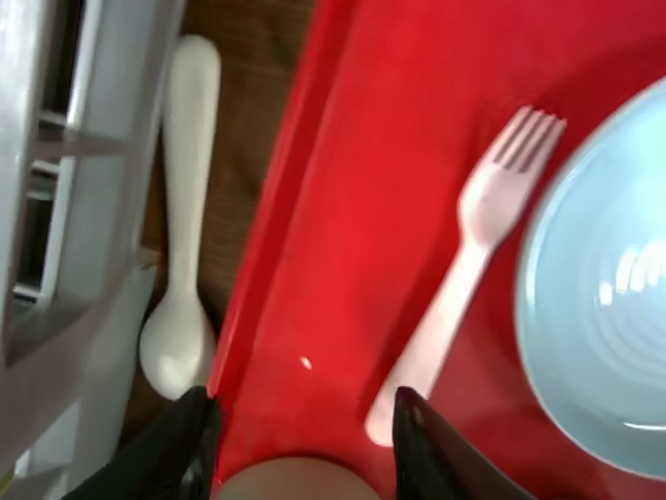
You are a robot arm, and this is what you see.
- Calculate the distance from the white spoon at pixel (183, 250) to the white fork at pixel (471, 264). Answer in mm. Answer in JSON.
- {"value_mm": 123}
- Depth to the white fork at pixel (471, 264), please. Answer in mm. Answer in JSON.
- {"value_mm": 196}
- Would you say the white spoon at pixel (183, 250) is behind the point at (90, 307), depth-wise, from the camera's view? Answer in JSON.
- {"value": true}
